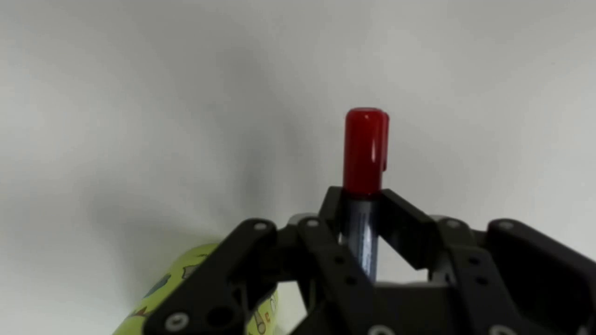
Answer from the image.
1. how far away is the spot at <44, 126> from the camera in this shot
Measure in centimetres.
about 22.3 cm
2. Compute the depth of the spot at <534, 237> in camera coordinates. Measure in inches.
about 4.5 in
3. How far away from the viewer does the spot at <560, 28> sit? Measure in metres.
about 0.190 m
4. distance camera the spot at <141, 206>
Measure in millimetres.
about 233 mm
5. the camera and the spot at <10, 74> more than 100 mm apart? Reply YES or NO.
YES
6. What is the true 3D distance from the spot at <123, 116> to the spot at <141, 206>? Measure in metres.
about 0.061 m
